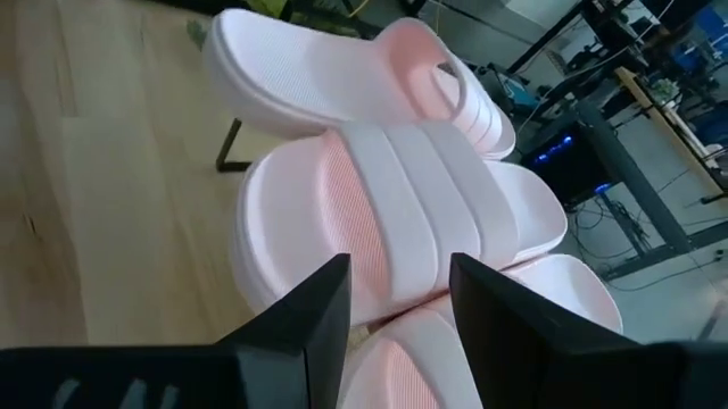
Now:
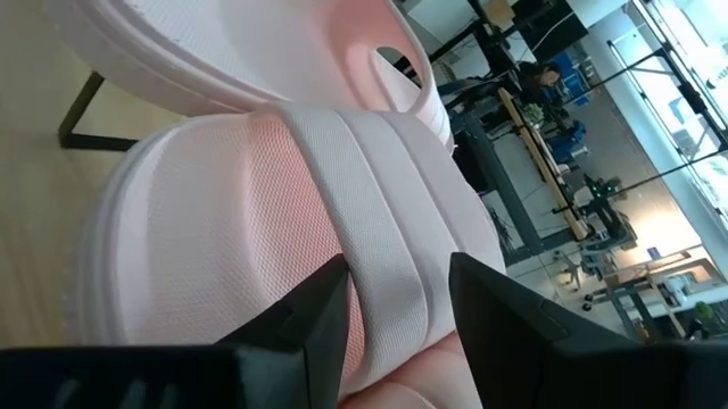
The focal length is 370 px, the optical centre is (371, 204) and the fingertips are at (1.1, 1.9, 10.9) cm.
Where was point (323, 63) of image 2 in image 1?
[386, 87]
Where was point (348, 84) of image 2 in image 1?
[412, 102]
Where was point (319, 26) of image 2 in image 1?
[383, 60]
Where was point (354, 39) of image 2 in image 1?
[417, 62]
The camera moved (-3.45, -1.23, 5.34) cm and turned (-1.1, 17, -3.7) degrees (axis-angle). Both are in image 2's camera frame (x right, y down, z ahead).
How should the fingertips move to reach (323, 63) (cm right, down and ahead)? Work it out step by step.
In image 1: (386, 87)
Lens distortion: small
With the camera's turn undone = (386, 87) rotated by (1.1, -17, 3.7) degrees = (282, 73)
Disparity in x = 282 − 323 = -41 px
Pixels from centre = 282 − 371 = -89 px
Depth = (focal length × move right − pixels from centre × move ahead) / disparity = (370 × (-3.45) − (-89) × 5.34) / (-41) = (-1276.5 − (-475.26)) / (-41) = -801.24 / (-41) = 19.5 cm
Right of the camera = (x − centre x) × depth / focal length = (323 − 371) × 19.5 / 370 = -2.5 cm
Down from the camera = (y − centre y) × depth / focal length = (63 − 204) × 19.5 / 370 = -7.4 cm
Offset = (right, down, depth) − fingertips = (-2.5, -7.4, 19.5) − (1.1, 1.9, 10.9) = (-3.6, -9.3, 8.6) cm
Between the fingers? no
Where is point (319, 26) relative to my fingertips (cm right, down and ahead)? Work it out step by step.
In image 1: (383, 60)
Lens distortion: small
With the camera's turn undone = (383, 60) rotated by (1.1, -17, 3.7) degrees = (281, 44)
Disparity in x = 281 − 319 = -38 px
Pixels from centre = 281 − 371 = -90 px
Depth = (focal length × move right − pixels from centre × move ahead) / disparity = (370 × (-3.45) − (-90) × 5.34) / (-38) = (-1276.5 − (-480.6)) / (-38) = -795.9 / (-38) = 20.9 cm
Right of the camera = (x − centre x) × depth / focal length = (319 − 371) × 20.9 / 370 = -2.9 cm
Down from the camera = (y − centre y) × depth / focal length = (26 − 204) × 20.9 / 370 = -10.1 cm
Offset = (right, down, depth) − fingertips = (-2.9, -10.1, 20.9) − (1.1, 1.9, 10.9) = (-4.0, -12.0, 10.0) cm
Between the fingers? no
